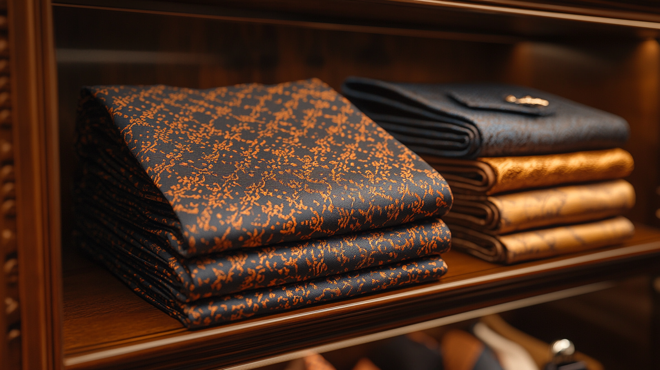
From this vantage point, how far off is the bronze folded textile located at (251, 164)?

57.0 centimeters, roughly.

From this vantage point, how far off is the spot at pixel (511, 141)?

68.6 centimeters, roughly.

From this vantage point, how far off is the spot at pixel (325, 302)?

57.7 centimeters, roughly.

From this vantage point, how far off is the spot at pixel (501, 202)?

68.5 centimeters, roughly.

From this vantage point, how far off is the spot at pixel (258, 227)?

52.1 centimeters, roughly.

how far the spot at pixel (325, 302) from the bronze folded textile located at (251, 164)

About 13.4 centimeters, straight-line.

